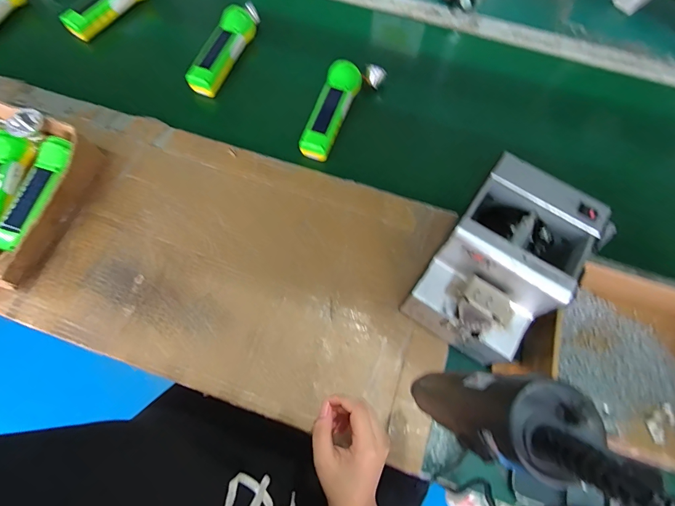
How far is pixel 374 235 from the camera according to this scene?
503mm

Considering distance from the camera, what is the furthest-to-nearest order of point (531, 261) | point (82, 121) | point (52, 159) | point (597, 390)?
1. point (82, 121)
2. point (52, 159)
3. point (597, 390)
4. point (531, 261)

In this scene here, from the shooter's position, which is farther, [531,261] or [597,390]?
[597,390]

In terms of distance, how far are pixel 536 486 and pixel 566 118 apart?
73.5 cm

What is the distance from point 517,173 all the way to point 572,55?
0.458m

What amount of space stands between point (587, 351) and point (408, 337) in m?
0.221

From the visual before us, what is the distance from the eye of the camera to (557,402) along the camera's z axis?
138 mm

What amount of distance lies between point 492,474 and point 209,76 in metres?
0.678

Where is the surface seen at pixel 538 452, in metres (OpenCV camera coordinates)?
(0.074, 0.074, 0.133)

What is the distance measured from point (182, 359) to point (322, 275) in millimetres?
203

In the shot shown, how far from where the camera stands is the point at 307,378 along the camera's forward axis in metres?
0.442

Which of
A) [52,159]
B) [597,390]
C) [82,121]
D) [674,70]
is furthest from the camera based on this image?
[674,70]

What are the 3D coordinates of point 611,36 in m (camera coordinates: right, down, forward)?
(0.547, -0.434, 0.717)

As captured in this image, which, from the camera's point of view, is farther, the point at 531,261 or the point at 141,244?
the point at 141,244

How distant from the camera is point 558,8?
0.694 m

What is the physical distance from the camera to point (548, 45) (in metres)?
0.662

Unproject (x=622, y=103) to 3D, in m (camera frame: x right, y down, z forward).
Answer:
(0.573, -0.301, 0.722)

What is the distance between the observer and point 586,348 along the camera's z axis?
450 mm

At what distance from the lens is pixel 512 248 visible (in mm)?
354

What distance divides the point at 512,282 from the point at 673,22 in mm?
714

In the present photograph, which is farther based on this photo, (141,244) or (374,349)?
(141,244)

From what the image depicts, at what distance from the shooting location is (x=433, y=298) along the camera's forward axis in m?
0.401

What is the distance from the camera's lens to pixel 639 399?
1.422 ft
